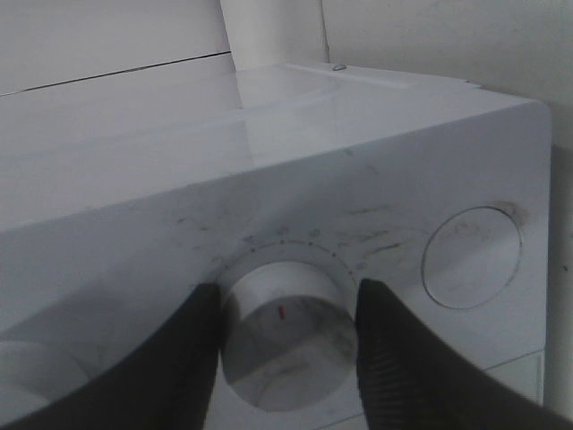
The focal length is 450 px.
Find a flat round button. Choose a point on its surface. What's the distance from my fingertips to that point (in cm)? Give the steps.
Where the fingertips would meet: at (286, 313), depth ≈ 12.0 cm
Flat round button: at (470, 258), depth ≈ 14.7 cm
Ahead = object depth − fingertip depth = 14.7 − 12.0 = 2.7 cm
Right of the fingertips ≈ 6.0 cm
Down from the fingertips ≈ -1.1 cm
Straight-line distance = √(ahead² + right² + down²) = √(2.7² + 6.0² + (-1.1)²) = 6.7 cm
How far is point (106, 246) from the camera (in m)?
0.12
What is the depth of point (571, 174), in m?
0.16
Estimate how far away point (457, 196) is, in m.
0.14
